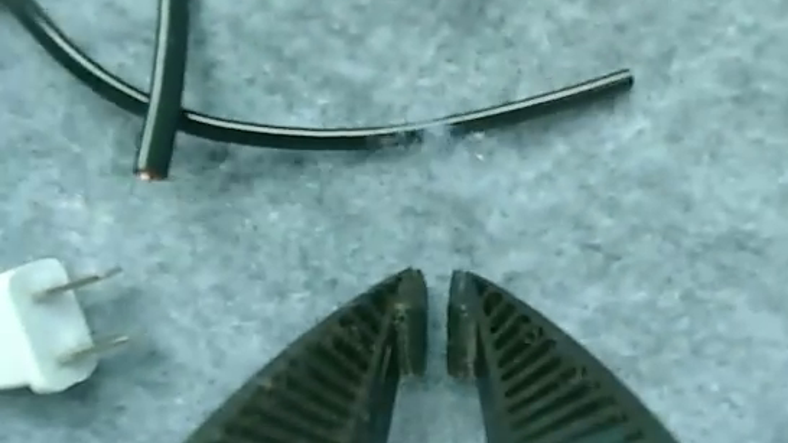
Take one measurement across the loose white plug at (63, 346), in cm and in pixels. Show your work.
Physical span ≈ 2.2 cm
Edges: (63, 269), (63, 388)
Span in pixels = 388 - 269 = 119 px
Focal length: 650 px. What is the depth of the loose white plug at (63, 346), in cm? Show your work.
Depth = focal length · physical span / span in pixels = 650 · 2.2 / 119 = 12.0 cm
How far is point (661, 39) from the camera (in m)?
0.115
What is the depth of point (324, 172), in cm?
12.1
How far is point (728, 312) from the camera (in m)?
0.118
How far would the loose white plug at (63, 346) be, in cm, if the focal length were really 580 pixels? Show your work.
Depth = focal length · physical span / span in pixels = 580 · 2.2 / 119 = 10.7 cm
